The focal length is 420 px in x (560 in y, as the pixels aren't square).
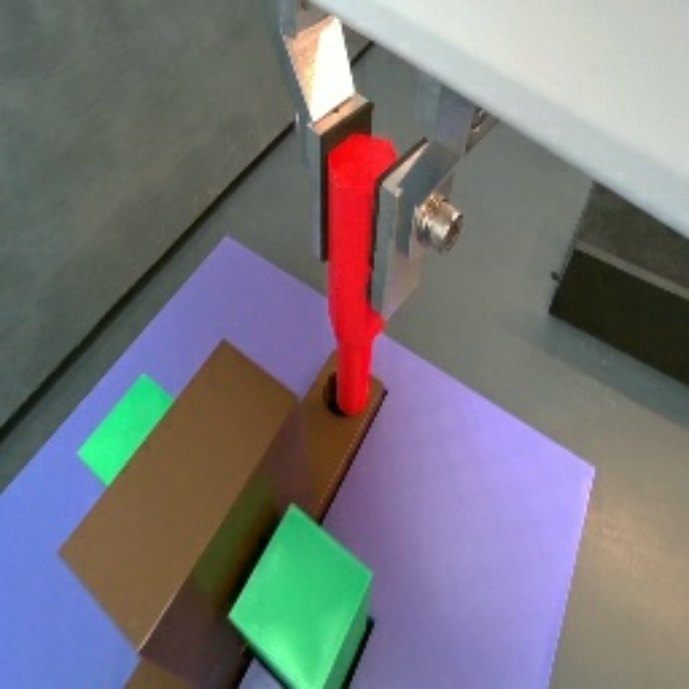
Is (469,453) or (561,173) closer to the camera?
(469,453)

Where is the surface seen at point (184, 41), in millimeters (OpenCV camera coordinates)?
(-129, -195, 355)

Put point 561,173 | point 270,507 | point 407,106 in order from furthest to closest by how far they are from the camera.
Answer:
point 407,106
point 561,173
point 270,507

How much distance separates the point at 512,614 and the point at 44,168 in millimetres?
345

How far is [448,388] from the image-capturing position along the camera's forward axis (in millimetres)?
216

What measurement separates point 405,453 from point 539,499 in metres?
0.06

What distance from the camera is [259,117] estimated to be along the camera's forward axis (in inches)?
15.70

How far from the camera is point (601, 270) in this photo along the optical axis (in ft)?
0.88

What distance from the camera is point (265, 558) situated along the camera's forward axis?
0.409 ft

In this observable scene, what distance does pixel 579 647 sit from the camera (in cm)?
20.7

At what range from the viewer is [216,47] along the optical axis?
37.3 cm

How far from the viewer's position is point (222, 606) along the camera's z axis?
0.12 m

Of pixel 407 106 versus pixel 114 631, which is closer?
pixel 114 631

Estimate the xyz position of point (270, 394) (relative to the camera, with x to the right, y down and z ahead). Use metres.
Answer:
(-0.019, 0.010, 0.124)

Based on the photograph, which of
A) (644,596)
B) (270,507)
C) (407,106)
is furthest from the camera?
(407,106)

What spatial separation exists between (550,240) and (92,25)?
0.38 meters

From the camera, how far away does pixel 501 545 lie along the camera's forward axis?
17.9cm

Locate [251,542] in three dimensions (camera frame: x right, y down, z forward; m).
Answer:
(-0.026, 0.044, 0.127)

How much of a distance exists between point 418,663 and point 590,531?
13.4 cm

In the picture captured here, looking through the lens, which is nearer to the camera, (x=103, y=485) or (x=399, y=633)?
(x=399, y=633)

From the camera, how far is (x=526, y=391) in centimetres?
27.7

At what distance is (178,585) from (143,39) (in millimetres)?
347

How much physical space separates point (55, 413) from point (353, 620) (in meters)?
0.25
